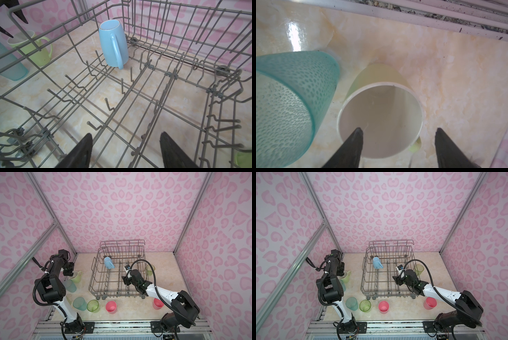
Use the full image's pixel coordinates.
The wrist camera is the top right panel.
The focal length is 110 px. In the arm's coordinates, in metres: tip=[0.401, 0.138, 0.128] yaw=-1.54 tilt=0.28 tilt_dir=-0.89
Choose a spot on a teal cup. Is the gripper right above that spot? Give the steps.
Teal cup: at (282, 99)
Spot straight below the gripper: (381, 79)
Offset right in the image ≈ -0.125 m
Offset up in the image ≈ 0.002 m
Image right, in the arm's axes = (cos(yaw), sin(yaw)) = (cos(-1.54), sin(-1.54)) = (0.031, -1.000)
Image up, in the arm's axes = (-sin(yaw), cos(yaw)) = (1.000, 0.031)
Move = offset right × image right + offset up × image up = -0.125 × (0.031, -1.000) + 0.002 × (1.000, 0.031) = (-0.002, 0.125) m
Goal = tip + move = (0.401, 0.138) + (-0.002, 0.125) = (0.399, 0.263) m
Length of the move = √((-0.002)² + 0.125²) = 0.125 m
Lined up (within 0.02 m)? 0.125 ≥ 0.02, so no
